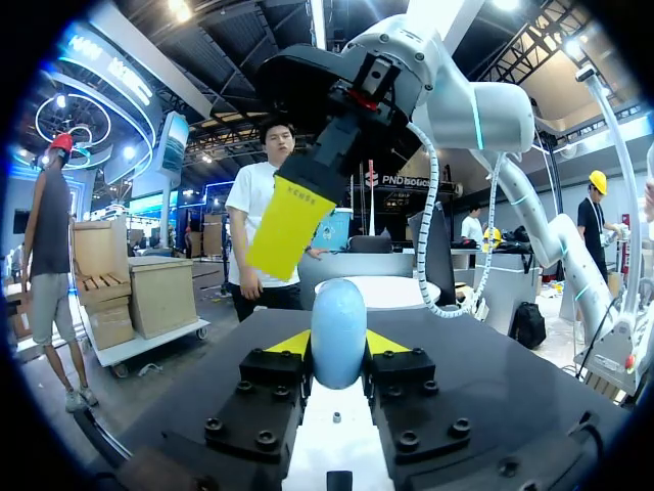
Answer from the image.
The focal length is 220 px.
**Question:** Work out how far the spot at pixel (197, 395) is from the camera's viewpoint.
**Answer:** 21.4 cm

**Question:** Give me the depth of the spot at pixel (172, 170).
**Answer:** 232.9 cm

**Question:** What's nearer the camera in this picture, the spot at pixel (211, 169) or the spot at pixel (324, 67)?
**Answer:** the spot at pixel (324, 67)

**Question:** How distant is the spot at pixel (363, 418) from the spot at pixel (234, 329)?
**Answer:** 40.1 cm

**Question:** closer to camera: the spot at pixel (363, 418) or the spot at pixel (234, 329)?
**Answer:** the spot at pixel (363, 418)

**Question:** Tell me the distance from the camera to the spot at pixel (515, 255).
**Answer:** 141.4 cm

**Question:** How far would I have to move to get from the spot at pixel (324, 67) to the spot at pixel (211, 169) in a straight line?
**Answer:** 732.4 cm

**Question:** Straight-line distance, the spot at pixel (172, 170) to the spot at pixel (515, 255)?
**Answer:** 429.0 cm

